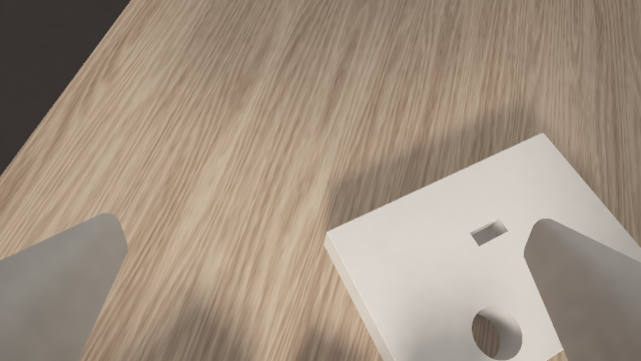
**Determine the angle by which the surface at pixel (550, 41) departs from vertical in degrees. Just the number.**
90

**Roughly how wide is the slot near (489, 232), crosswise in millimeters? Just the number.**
8

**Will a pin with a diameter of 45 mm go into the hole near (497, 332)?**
Nope

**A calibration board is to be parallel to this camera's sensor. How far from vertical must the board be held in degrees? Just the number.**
63

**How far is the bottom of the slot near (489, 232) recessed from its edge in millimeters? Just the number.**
12

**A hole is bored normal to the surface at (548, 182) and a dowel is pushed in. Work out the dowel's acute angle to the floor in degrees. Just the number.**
90

